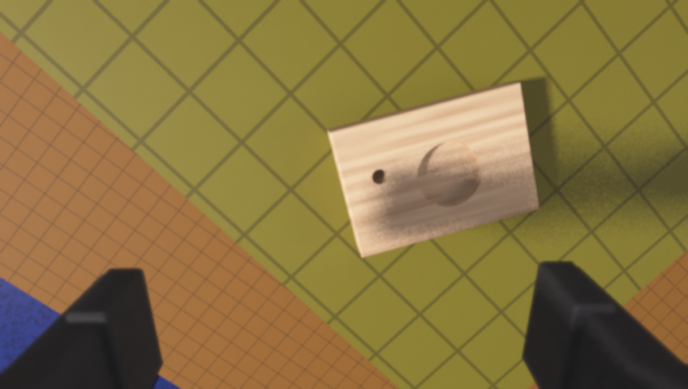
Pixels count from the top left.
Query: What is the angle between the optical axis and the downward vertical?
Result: 14 deg
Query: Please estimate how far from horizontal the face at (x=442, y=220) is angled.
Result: 0 deg
